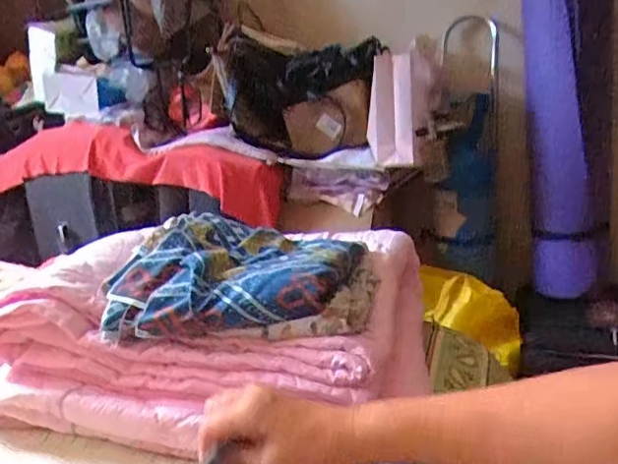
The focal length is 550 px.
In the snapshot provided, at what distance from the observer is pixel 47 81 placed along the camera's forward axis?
1627 mm

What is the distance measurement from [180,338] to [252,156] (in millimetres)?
890

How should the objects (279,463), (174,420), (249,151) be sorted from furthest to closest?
(249,151)
(174,420)
(279,463)

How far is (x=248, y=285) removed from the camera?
24.52 inches

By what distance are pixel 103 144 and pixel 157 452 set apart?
1.08 metres

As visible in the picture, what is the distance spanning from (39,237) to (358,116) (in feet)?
3.33

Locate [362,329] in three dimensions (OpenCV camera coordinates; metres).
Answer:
(0.061, 0.112, 0.628)

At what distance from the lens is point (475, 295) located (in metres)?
1.38

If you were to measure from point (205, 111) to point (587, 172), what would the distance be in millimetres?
1027

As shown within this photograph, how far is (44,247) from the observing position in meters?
1.66

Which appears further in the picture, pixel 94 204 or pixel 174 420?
pixel 94 204

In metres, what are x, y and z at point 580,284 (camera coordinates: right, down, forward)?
(0.781, 0.152, 1.585)

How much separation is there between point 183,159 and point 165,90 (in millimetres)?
344

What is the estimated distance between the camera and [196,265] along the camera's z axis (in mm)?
651

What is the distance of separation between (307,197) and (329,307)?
3.087 feet

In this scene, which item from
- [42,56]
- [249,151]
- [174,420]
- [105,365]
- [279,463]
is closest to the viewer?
[279,463]

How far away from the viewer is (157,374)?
2.092 ft

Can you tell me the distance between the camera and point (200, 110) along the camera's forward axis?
63.66 inches

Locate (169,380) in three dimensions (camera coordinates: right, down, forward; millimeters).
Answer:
(-160, 171, 633)

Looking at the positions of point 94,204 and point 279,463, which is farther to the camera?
point 94,204

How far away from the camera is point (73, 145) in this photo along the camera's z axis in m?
1.53

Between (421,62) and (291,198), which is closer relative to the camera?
(421,62)

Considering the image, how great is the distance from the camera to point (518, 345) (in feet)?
4.39
